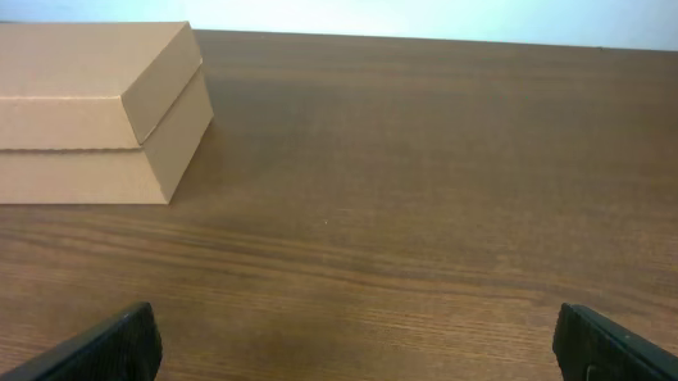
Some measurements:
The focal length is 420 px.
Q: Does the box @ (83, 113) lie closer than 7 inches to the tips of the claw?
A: No.
